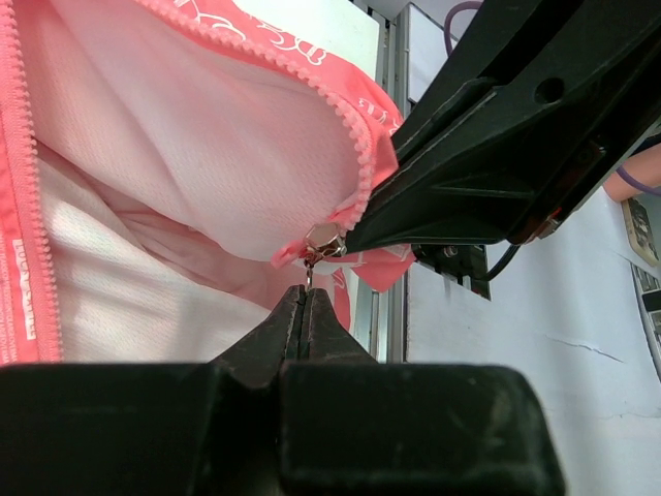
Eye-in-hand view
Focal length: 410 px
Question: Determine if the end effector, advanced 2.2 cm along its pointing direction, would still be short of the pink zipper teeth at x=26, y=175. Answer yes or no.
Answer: yes

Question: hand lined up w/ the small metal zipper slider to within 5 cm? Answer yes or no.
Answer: yes

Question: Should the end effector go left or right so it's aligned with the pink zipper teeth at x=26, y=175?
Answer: left

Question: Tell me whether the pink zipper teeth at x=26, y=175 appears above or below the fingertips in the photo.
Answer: above

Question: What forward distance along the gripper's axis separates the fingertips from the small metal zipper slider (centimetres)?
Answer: approx. 0.7 cm

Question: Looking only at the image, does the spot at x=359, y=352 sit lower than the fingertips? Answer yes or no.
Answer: yes

